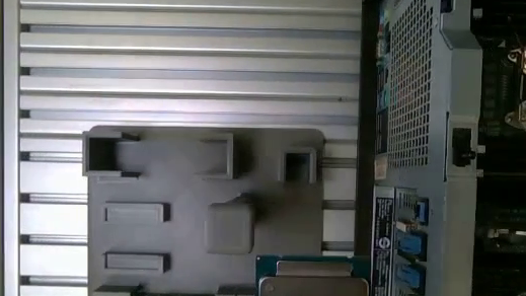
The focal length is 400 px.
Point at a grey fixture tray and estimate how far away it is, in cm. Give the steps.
Pixel: (190, 203)
Opposite edges: (89, 236), (321, 236)
Size in pixels = 321 - 89 = 232 px
Physical size ≈ 21.6 cm
Distance = focal length * physical size / size in pixels = 400 * 21.6 / 232 = 37.2 cm
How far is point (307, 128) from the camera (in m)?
0.374
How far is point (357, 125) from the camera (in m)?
0.374
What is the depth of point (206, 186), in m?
0.370
